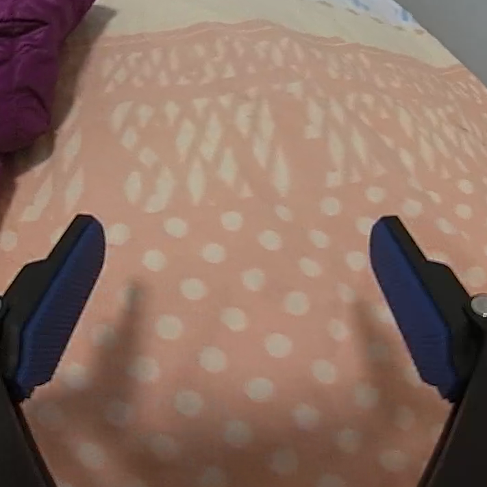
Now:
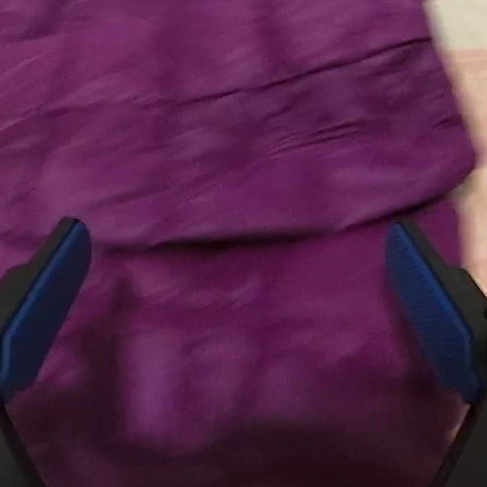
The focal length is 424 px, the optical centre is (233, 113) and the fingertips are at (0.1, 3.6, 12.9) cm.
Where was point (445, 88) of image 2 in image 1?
[22, 67]
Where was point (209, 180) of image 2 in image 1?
out of view
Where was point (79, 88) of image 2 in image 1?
out of view
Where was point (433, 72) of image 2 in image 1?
[19, 54]
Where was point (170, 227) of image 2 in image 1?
out of view
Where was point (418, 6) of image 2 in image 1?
out of view
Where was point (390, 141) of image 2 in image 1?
out of view
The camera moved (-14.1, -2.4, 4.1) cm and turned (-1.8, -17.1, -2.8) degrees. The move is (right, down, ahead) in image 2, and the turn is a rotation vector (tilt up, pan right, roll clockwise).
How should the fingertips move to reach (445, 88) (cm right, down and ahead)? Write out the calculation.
In image 1: (22, 67)
Lens distortion: too large to triangulate
Depth ≈ 17.6 cm
Right of the camera ≈ 9.7 cm
Down from the camera ≈ -1.1 cm
Offset = (right, down, depth) - fingertips = (9.7, -1.1, 17.6) - (0.1, 3.6, 12.9) = (9.6, -4.7, 4.7) cm
Is that point where the fingertips would close? no
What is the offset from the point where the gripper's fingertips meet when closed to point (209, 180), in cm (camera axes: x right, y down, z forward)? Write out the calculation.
In image 1: out of view, so can't triangulate
Depth ≈ 16.8 cm
Right of the camera = (x - centre x) * depth / focal length = (209 - 233) * 16.8 / 424 = -1.0 cm
Down from the camera = (y - centre y) * depth / focal length = (180 - 113) * 16.8 / 424 = 2.7 cm
Offset = (right, down, depth) - fingertips = (-1.0, 2.7, 16.8) - (0.1, 3.6, 12.9) = (-1.1, -0.9, 3.9) cm
Is that point where the fingertips would close? no
